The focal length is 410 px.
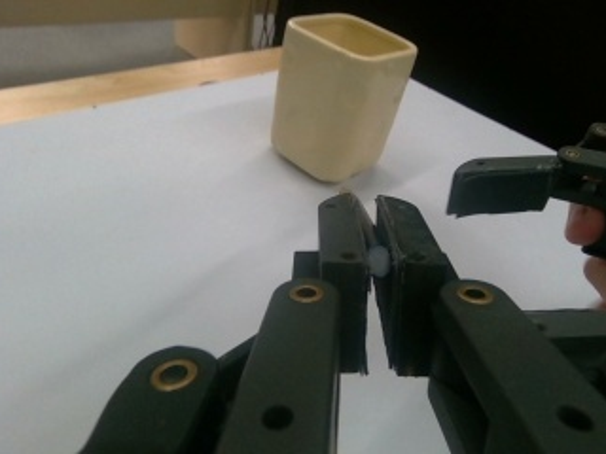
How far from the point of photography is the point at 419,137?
446mm

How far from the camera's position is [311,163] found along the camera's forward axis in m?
0.34

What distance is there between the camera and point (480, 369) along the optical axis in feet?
0.19

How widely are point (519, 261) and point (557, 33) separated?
0.57 meters

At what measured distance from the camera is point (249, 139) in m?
0.38

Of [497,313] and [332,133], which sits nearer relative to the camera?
[497,313]

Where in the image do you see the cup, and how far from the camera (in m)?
[339,89], 0.290 m

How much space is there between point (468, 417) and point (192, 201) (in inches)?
10.44

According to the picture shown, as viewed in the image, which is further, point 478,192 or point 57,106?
point 57,106

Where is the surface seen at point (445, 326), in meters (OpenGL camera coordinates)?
(0.025, -0.018, -0.071)

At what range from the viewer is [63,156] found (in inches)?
12.50

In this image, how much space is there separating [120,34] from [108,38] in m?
0.08

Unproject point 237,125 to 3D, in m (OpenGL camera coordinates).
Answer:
(-0.062, 0.097, -0.395)

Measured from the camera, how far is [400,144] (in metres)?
0.43

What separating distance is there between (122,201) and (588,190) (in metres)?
0.28

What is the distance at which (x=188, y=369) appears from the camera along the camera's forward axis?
63 millimetres

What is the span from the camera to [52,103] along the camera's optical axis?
0.40 metres
